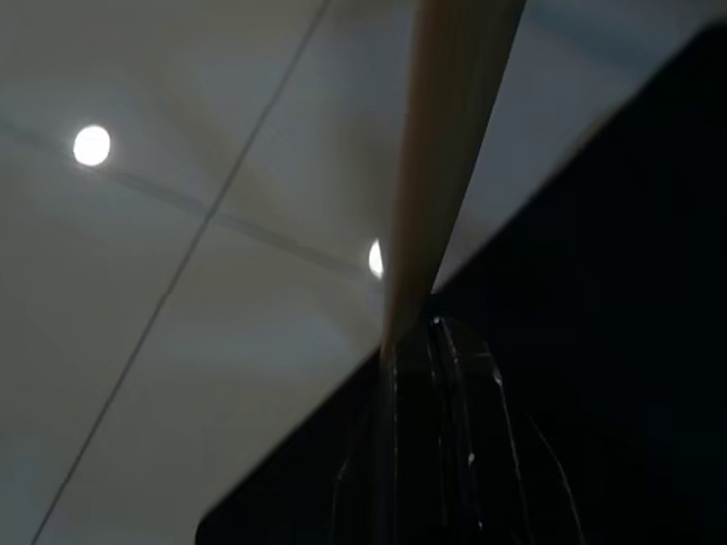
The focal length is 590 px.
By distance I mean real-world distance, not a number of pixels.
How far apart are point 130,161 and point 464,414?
88.9 centimetres

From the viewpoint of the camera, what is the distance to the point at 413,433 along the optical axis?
75mm

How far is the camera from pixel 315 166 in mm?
822

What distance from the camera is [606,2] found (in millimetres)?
856

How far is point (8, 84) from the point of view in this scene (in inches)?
36.79

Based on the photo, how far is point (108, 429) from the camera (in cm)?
75.8

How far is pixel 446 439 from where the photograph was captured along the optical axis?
0.074 metres

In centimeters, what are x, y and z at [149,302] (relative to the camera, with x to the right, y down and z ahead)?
(-28.6, 3.9, 79.8)

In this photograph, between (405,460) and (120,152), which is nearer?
(405,460)

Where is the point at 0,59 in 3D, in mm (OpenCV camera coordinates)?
(-577, -339, 946)

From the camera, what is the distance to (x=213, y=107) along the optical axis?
0.867m

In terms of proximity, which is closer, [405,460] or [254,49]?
[405,460]

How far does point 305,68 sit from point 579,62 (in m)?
0.404

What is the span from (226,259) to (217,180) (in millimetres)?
117

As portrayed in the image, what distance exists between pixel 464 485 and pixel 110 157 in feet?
2.974

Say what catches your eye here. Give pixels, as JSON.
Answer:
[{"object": "table leg", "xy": [460, 93]}]

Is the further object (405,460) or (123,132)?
(123,132)

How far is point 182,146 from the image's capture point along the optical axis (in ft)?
2.822
